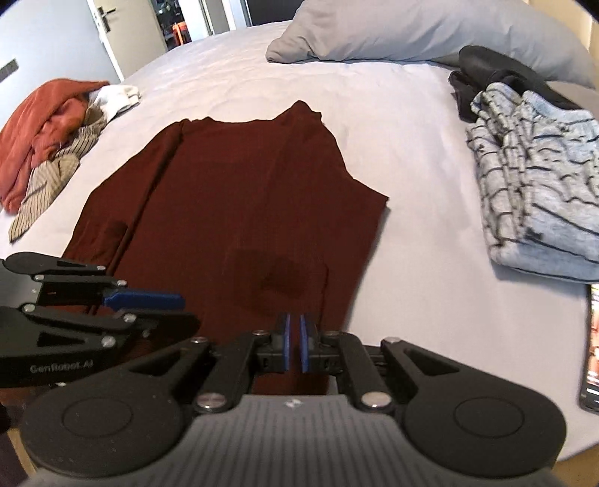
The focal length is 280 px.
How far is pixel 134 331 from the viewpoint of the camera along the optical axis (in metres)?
0.133

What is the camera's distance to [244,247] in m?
0.253

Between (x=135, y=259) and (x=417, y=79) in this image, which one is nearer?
(x=135, y=259)

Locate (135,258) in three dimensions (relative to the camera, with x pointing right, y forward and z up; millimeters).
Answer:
(-176, 275, -5)

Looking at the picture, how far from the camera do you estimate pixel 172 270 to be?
0.257 m

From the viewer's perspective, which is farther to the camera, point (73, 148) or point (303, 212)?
point (73, 148)

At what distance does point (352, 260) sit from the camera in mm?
224

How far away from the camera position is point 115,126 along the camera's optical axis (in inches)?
22.04

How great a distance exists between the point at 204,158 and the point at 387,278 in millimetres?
283

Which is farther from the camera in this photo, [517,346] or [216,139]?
[216,139]

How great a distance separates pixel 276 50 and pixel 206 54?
0.507 meters

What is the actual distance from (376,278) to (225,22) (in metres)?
4.252

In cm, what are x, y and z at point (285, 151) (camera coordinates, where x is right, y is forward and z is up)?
(-1.1, 31.3, 12.0)

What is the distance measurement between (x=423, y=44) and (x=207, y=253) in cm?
65.8

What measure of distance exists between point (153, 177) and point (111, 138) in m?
0.340

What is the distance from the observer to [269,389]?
0.520ft

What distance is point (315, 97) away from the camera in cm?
44.1

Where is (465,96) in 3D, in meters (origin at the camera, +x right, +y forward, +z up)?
(0.267, 0.325, 0.246)

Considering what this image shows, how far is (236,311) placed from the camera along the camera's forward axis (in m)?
0.219

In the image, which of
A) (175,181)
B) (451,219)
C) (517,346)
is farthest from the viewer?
(175,181)

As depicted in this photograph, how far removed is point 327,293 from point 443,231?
0.131 m

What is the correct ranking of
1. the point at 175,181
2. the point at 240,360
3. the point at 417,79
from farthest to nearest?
the point at 417,79
the point at 175,181
the point at 240,360

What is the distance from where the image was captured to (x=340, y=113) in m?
0.393
